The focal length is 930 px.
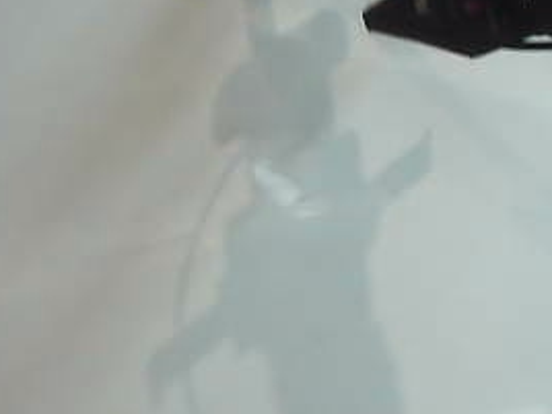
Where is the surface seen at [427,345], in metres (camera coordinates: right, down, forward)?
(0.109, 0.100, 0.667)

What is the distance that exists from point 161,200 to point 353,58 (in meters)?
0.146

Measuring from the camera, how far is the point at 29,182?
52.4 centimetres

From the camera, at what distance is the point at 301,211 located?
594mm

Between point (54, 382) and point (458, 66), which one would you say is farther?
point (458, 66)

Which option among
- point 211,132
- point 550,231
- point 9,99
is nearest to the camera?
point 9,99

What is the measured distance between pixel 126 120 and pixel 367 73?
0.153m

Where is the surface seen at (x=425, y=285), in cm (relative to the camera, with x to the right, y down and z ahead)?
(10.5, 5.5, 65.1)

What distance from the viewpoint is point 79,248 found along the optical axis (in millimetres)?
545

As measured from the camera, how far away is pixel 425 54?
1.959ft

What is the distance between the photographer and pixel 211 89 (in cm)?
54.8

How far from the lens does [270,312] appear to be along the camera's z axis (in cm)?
60.6

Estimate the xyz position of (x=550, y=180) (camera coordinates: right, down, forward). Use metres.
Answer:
(0.202, -0.020, 0.671)

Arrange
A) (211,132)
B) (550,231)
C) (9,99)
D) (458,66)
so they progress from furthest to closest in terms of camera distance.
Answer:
(550,231) > (458,66) > (211,132) > (9,99)

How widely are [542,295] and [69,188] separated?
367mm

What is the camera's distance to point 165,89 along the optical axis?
1.763 feet

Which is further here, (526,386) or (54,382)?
(526,386)

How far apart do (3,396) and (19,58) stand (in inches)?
7.54

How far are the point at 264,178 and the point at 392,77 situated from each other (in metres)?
0.105

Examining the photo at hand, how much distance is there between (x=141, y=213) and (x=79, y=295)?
5.8cm

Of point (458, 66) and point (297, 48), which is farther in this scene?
point (458, 66)

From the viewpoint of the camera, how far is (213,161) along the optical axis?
561 millimetres

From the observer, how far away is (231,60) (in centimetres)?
54.7
